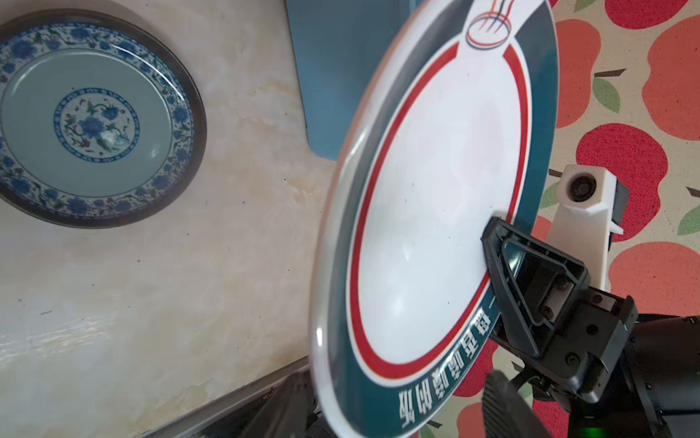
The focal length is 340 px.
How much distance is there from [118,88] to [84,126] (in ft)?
0.122

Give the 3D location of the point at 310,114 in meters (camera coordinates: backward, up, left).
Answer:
(-0.450, 0.131, 0.050)

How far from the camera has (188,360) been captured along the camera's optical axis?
0.408m

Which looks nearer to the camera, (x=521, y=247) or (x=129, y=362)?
(x=521, y=247)

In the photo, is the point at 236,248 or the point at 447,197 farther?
the point at 236,248

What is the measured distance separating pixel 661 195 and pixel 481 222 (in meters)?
0.517

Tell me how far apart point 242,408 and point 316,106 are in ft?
1.224

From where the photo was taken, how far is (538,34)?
0.447 feet

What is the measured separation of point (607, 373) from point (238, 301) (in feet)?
1.250

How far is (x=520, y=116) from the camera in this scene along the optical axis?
16.1cm

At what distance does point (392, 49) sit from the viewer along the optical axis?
77 millimetres

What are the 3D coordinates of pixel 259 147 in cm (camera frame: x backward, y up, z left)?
(-41.8, 8.1, 10.5)

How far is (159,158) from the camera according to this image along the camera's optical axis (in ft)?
1.093

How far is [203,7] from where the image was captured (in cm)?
33.4

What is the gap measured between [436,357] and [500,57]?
135mm

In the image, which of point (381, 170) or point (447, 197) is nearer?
point (381, 170)

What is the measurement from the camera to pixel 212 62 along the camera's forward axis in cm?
35.3

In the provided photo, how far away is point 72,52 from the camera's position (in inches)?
10.65

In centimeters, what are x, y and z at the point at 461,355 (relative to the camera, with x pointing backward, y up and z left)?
(-18.4, -7.0, -6.2)

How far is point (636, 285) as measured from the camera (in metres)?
0.496

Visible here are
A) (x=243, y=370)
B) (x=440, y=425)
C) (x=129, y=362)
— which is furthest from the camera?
(x=440, y=425)

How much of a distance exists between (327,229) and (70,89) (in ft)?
0.967

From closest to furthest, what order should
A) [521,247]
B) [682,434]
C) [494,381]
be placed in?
[494,381], [521,247], [682,434]
